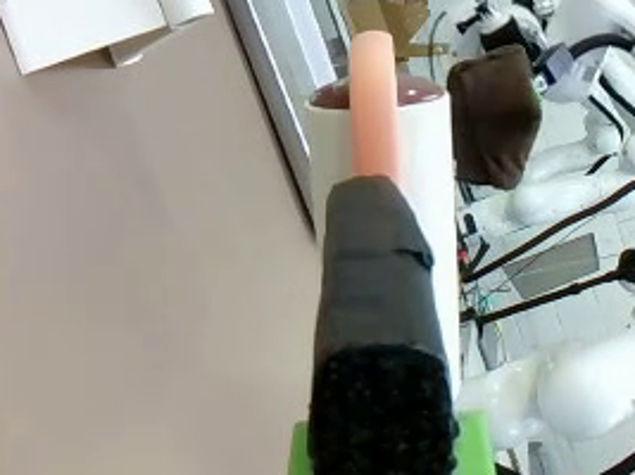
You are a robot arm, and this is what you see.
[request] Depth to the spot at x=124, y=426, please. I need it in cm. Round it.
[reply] Approximately 43 cm.
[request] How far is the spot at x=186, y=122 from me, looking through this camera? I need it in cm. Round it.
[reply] The spot at x=186, y=122 sits about 65 cm away.
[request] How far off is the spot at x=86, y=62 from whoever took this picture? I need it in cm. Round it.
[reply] The depth is 52 cm.
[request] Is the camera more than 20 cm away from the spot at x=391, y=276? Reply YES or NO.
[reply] NO
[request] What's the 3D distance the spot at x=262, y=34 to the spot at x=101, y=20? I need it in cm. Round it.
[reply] Straight line: 42 cm.
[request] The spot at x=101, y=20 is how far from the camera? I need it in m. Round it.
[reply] The camera is 0.45 m from the spot at x=101, y=20.
